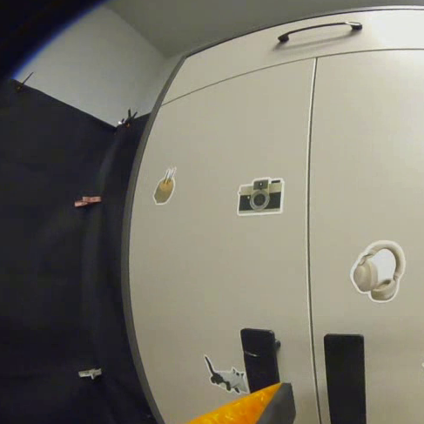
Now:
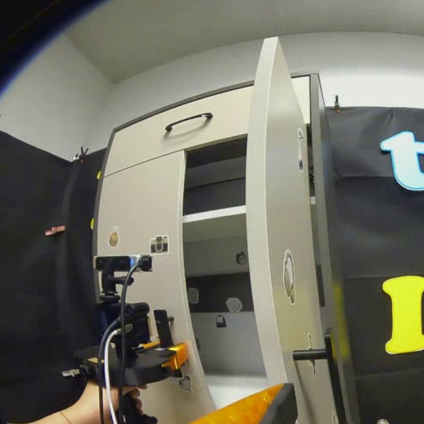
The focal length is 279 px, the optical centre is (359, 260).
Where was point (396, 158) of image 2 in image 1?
out of view
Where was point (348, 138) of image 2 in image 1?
out of view
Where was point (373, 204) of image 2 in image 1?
out of view
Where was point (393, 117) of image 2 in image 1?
out of view
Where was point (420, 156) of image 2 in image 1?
out of view
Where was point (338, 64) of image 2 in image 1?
out of view
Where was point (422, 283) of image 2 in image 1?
out of view
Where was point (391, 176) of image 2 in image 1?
out of view
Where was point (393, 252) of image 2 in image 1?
out of view
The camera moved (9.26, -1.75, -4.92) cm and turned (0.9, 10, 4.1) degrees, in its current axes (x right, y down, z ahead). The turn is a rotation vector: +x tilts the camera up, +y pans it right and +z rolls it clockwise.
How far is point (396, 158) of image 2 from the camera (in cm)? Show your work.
Match in image 1: out of view, so can't triangulate
Depth ≈ 96.3 cm
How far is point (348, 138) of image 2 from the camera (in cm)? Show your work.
Match in image 1: out of view, so can't triangulate
Depth ≈ 95.5 cm
